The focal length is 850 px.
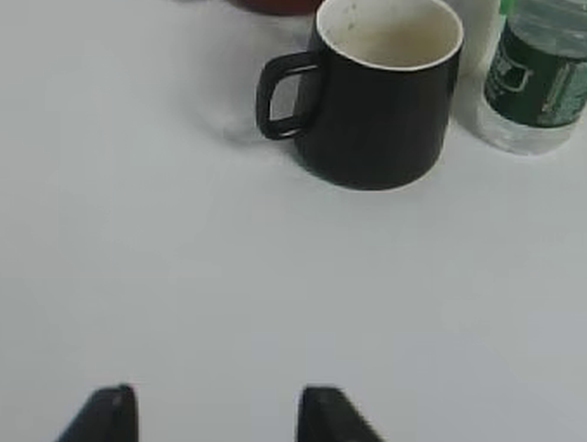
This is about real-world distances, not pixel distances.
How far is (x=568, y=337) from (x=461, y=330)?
5.2cm

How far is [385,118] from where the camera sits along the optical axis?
0.464 meters

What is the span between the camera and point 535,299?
458 mm

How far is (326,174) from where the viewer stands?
497 mm

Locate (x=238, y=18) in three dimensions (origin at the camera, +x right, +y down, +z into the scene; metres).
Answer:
(-0.040, -0.146, 0.613)

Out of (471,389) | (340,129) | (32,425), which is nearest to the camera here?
(32,425)

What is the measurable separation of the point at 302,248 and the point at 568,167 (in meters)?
0.177

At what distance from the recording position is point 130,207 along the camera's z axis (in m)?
0.474

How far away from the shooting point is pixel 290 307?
43.7cm

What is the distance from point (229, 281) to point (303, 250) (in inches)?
1.84

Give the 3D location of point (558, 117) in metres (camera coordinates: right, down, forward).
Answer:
(0.151, -0.060, 0.515)

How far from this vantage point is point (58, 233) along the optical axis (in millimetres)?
455

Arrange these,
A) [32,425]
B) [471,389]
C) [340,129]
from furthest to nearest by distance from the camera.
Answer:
[340,129] > [471,389] > [32,425]

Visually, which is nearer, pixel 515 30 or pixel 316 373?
pixel 316 373

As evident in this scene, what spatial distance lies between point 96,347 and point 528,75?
284 mm

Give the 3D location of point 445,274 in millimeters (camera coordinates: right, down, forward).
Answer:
(80, 28, 464)

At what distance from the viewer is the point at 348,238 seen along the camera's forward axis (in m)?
0.474

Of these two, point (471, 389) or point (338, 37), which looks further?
point (338, 37)

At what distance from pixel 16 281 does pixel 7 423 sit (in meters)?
0.083

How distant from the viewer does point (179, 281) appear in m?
0.441

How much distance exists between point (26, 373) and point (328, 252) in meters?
0.171

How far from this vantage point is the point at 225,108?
54.2 cm

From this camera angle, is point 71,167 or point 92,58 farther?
point 92,58
